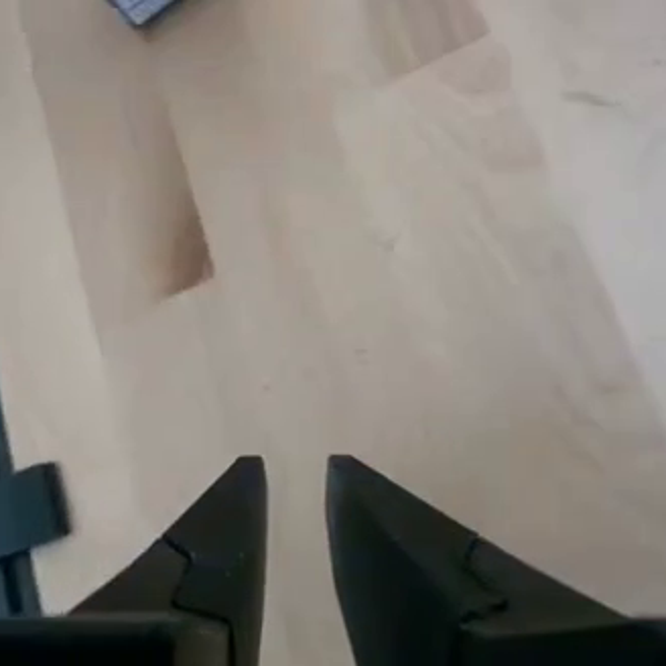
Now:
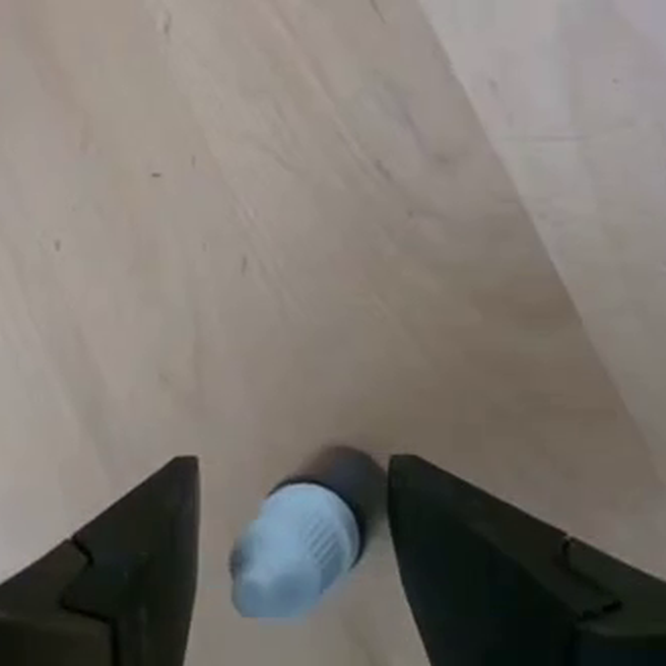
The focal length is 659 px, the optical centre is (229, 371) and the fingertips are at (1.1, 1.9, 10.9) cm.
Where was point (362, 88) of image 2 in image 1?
[547, 325]
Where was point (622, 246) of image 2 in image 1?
out of view
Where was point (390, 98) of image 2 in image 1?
[569, 337]
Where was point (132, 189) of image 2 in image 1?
[340, 359]
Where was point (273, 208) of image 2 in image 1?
[461, 396]
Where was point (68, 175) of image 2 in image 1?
[284, 337]
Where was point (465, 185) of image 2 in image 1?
[621, 410]
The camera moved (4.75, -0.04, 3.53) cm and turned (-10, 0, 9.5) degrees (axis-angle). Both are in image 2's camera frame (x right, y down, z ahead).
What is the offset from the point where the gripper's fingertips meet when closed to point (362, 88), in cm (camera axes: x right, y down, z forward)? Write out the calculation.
Same point in image 1: (547, 325)
Lens distortion: small
Without the rotation = (547, 325) rotated by (10, 0, -9.5) degrees = (536, 153)
Disparity in x = 536 - 362 = 174 px
Pixels from centre = 536 - 229 = 307 px
Depth = (focal length * move right - pixels from centre * move ahead) / disparity = (659 * 4.75 - 307 * 3.53) / 174 = (3130.25 - 1083.71) / 174 = 2046.54 / 174 = 11.8 cm
Right of the camera = (x - centre x) * depth / focal length = (362 - 229) * 11.8 / 659 = 2.4 cm
Down from the camera = (y - centre y) * depth / focal length = (88 - 371) * 11.8 / 659 = -5.1 cm
From the fingertips = (right, down, depth) - fingertips = (2.4, -5.1, 11.8) - (1.1, 1.9, 10.9) = (1.3, -7.0, 0.9) cm
Would closing now pinch that exact spot? no
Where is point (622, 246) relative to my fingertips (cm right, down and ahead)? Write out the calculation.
Same point in image 1: out of view, so can't triangulate
Depth by eye ~ 10.4 cm
Right of the camera = (x - centre x) * depth / focal length = (622 - 229) * 10.4 / 659 = 6.2 cm
Down from the camera = (y - centre y) * depth / focal length = (246 - 371) * 10.4 / 659 = -2.0 cm
From the fingertips = (right, down, depth) - fingertips = (6.2, -2.0, 10.4) - (1.1, 1.9, 10.9) = (5.1, -3.9, -0.5) cm
Would closing now pinch that exact spot? no
